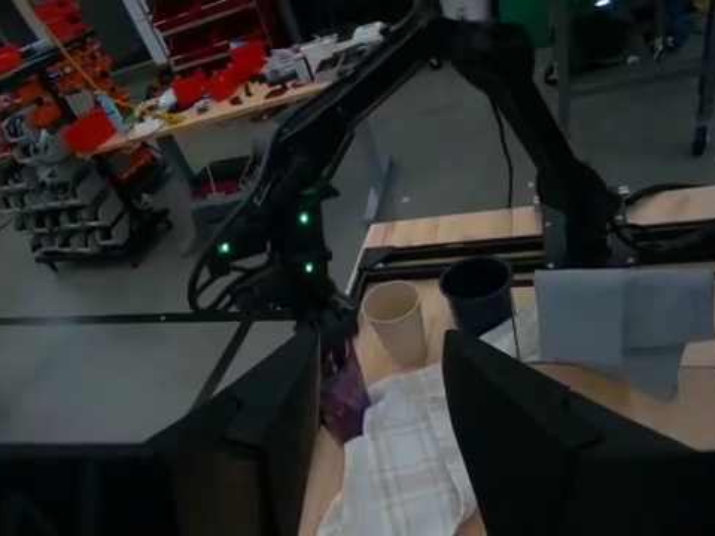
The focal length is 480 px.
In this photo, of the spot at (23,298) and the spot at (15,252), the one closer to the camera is the spot at (23,298).
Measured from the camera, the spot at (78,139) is 2.8 m away.
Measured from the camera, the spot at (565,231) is 0.7 m away.
